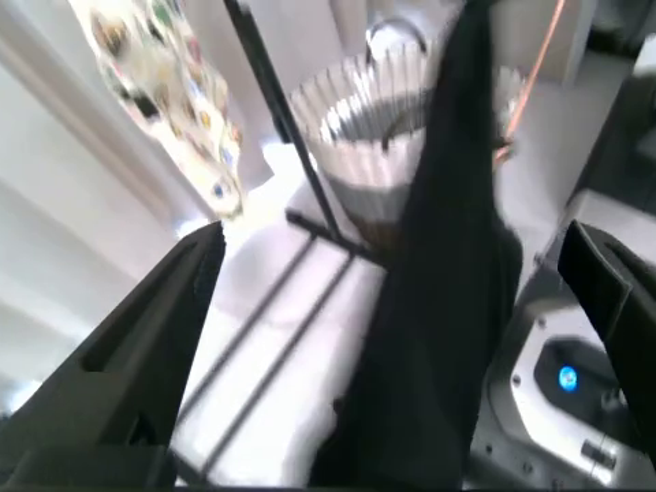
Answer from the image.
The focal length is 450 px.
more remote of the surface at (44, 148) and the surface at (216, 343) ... the surface at (216, 343)
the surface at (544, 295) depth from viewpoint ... 426 mm
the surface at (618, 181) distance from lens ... 459 mm
